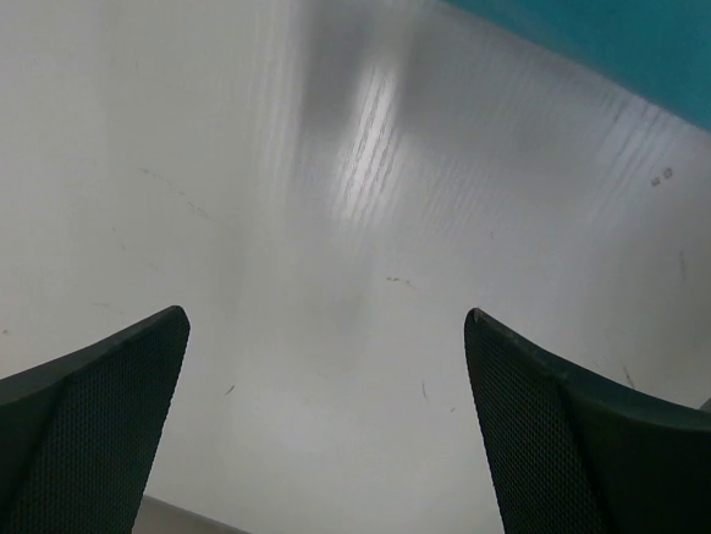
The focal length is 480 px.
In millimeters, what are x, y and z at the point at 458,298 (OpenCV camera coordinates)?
(51, 16, 239)

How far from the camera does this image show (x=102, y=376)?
0.315 ft

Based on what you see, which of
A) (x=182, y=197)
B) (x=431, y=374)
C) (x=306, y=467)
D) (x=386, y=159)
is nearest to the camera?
(x=386, y=159)

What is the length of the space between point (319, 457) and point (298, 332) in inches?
4.46

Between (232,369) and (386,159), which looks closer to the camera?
(386,159)

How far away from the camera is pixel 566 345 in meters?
0.242

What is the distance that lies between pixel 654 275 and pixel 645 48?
0.097m

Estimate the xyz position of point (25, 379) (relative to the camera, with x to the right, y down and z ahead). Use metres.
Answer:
(-0.062, 0.021, 0.088)

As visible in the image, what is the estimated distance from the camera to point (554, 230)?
21.1cm

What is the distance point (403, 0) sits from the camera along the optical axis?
173mm

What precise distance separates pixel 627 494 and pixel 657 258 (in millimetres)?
175

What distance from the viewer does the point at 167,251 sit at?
0.849ft

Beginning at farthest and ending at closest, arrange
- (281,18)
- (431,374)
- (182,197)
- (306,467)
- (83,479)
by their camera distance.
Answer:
(306,467) → (431,374) → (182,197) → (281,18) → (83,479)

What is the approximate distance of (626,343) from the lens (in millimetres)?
235

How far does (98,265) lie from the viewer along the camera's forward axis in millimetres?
276

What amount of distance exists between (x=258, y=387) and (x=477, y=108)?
213mm

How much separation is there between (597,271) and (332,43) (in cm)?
15.1

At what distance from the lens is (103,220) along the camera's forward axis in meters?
0.257

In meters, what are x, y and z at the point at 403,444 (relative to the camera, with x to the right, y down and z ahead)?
(0.031, 0.113, 0.308)

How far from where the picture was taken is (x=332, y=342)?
0.891 feet

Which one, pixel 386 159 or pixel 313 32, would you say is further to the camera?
pixel 386 159

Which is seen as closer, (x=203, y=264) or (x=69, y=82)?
(x=69, y=82)

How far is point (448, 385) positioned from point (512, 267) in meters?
0.085
